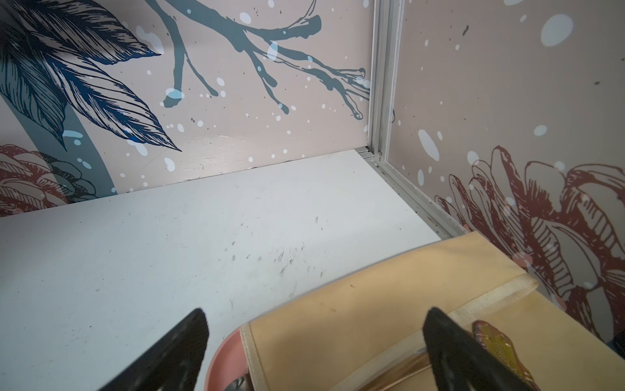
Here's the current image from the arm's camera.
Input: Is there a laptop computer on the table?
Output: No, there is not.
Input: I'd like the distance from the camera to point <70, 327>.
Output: approx. 21.3 cm
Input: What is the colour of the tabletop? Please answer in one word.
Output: White
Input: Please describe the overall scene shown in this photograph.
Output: The photograph shows a plain work surface in a corner, enclosed by panels decorated with leaves, branches and flowers. A flat tan item with a paler strip lies in the foreground, partly covering a rounded pink object. Two dark gripper fingers are visible along the bottom edge.
